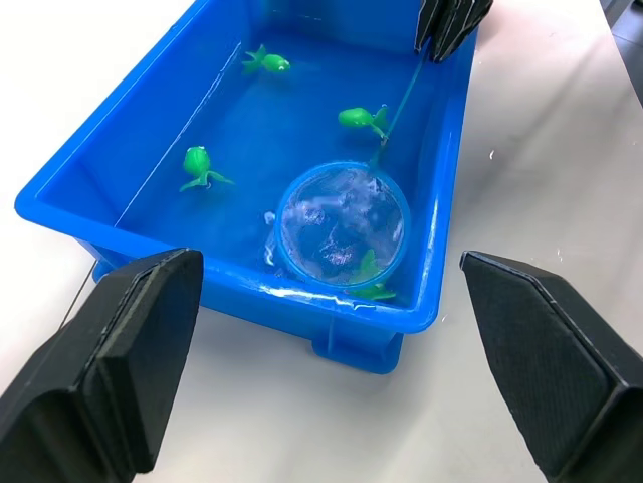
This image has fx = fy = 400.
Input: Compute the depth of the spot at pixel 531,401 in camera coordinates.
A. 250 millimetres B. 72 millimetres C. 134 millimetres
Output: B
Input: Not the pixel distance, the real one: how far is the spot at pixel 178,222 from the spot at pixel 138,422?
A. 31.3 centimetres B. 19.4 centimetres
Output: B
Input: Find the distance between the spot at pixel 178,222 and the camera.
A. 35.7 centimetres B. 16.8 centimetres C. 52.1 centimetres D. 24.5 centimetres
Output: D
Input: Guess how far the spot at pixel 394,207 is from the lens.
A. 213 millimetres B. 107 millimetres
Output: A
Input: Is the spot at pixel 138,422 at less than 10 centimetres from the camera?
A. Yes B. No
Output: A
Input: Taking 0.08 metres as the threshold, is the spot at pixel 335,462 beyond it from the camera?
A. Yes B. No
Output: A
